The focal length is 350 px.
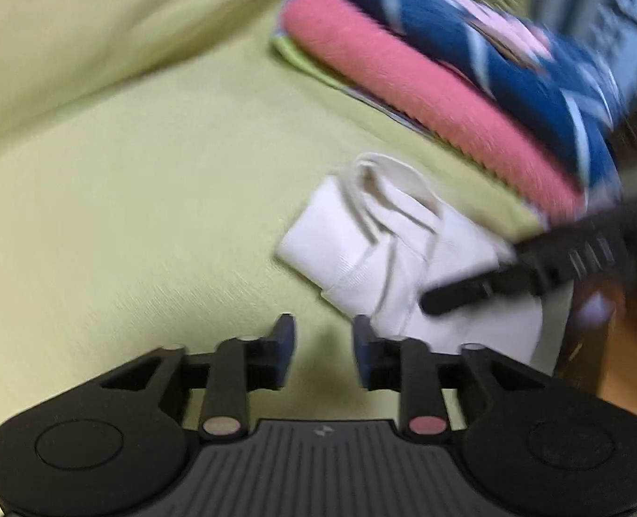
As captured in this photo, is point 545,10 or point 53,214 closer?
point 53,214

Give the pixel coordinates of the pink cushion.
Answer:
[419,96]

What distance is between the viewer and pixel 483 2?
560mm

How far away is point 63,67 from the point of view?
0.875 feet

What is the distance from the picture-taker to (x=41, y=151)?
255 mm

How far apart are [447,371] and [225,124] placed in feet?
1.023

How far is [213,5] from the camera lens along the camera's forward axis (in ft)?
1.168

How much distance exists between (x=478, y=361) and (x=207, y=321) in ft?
0.514

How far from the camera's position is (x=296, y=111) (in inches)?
14.67

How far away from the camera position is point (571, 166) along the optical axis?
0.976 feet

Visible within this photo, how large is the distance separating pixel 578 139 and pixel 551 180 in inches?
2.32

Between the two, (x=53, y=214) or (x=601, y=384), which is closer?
(x=53, y=214)

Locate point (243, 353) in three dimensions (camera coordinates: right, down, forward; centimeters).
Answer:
(-2.1, 2.7, 9.5)

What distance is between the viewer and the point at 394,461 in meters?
0.053

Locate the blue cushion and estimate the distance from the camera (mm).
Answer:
(489, 54), 314 mm

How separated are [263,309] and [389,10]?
0.407 m

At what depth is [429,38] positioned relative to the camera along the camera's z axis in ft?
1.157

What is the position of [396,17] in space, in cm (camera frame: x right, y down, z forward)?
(9.9, -30.9, 36.6)

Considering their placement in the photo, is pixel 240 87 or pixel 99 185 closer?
pixel 99 185
